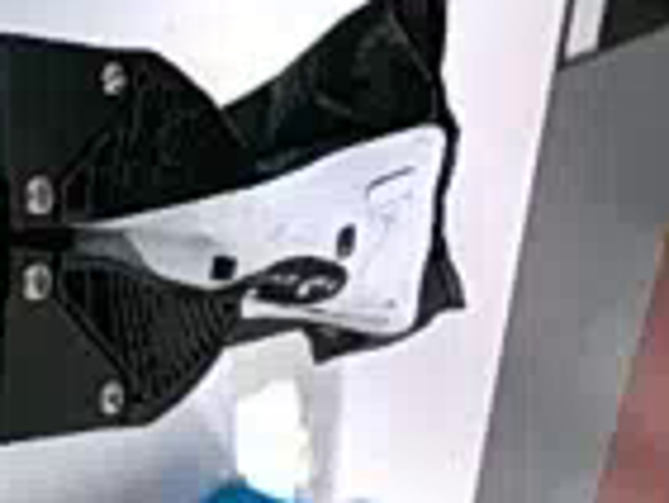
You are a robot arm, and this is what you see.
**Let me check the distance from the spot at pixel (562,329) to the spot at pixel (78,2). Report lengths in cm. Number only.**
236.5

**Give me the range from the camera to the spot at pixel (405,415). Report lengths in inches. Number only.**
24.4

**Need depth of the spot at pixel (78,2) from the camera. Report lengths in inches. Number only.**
13.6

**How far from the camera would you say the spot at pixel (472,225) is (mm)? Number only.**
562

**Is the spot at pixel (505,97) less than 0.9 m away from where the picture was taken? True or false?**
True

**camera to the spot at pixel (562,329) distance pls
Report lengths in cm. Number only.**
259.7

